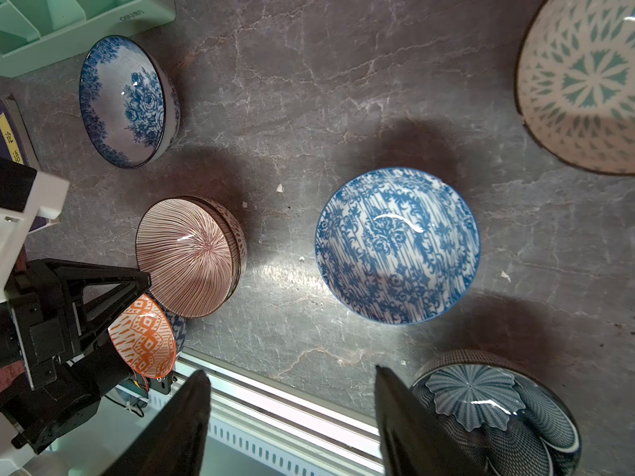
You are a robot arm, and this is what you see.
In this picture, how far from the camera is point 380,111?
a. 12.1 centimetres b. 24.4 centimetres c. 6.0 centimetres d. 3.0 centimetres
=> b
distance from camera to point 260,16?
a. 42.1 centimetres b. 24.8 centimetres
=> b
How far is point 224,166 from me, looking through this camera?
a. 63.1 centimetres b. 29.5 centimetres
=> b
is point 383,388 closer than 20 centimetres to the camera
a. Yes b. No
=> a
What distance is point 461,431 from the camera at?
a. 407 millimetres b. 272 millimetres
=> b
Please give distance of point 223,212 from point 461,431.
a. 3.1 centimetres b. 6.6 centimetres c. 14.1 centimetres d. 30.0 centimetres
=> d
